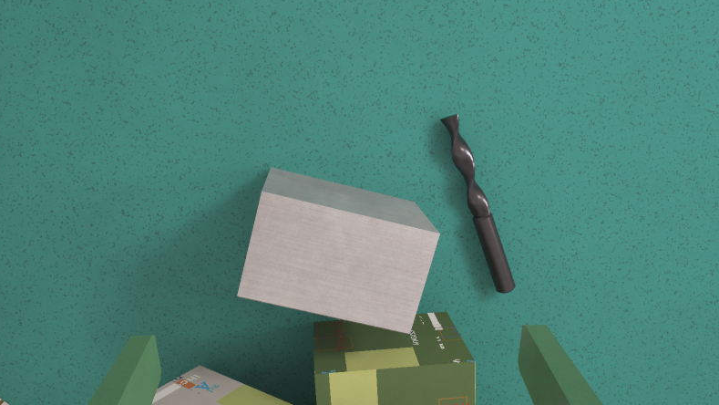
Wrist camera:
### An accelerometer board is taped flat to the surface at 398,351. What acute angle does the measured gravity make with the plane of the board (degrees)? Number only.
0

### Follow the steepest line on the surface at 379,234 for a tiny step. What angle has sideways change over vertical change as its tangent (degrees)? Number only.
90

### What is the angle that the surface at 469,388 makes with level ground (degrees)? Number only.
0

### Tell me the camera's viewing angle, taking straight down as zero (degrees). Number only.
14

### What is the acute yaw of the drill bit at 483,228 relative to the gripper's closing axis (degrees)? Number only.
71

